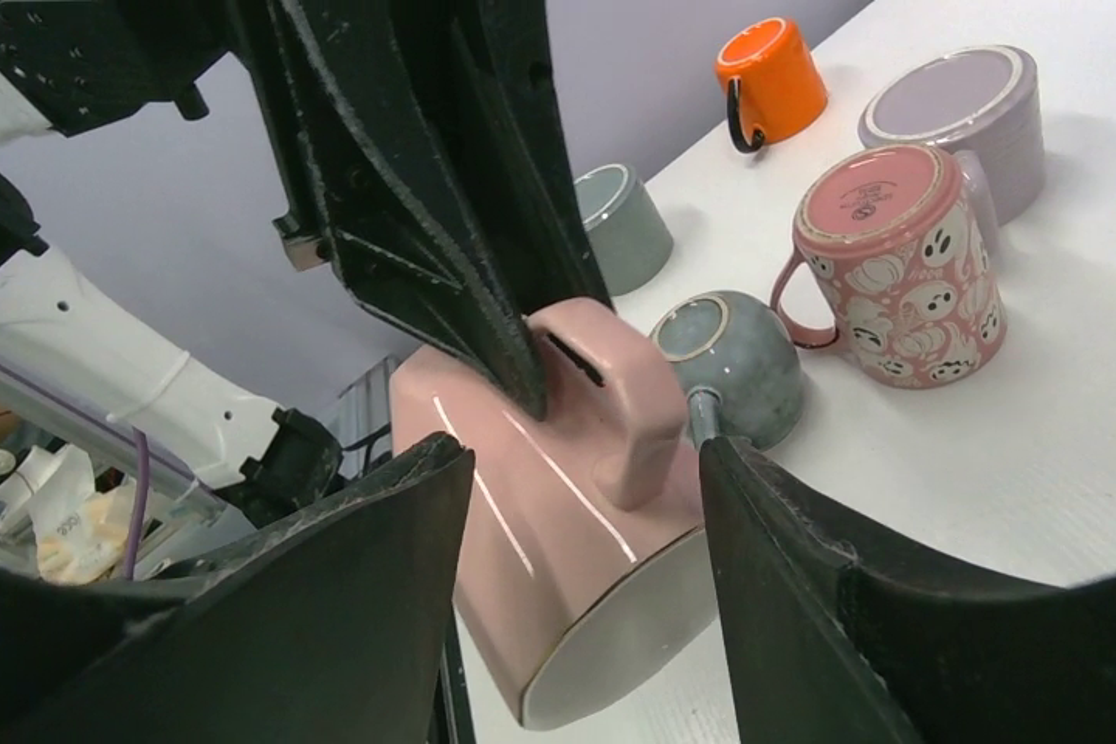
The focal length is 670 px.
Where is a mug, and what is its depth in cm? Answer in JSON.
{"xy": [893, 225], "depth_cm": 32.5}
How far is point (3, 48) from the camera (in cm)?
23.4
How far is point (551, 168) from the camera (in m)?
0.173
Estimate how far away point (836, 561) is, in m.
0.078
